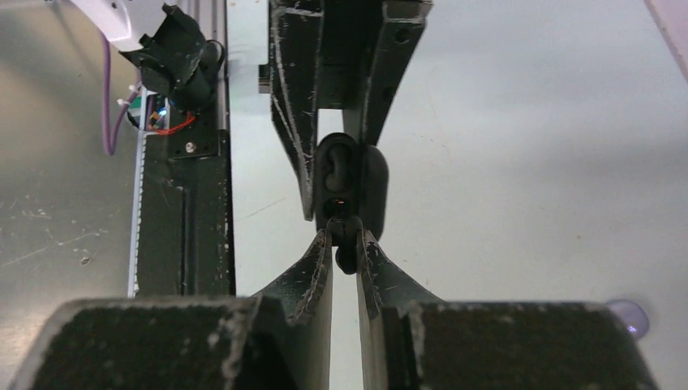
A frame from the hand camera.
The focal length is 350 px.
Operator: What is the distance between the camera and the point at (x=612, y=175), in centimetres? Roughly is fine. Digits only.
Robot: 49
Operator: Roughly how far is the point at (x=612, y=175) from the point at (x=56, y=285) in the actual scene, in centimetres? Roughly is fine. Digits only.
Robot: 76
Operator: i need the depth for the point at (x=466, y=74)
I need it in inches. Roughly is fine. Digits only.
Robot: 21
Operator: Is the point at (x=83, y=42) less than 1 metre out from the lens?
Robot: yes
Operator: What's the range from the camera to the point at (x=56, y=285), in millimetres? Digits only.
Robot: 441
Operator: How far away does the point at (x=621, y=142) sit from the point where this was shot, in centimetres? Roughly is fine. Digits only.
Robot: 50
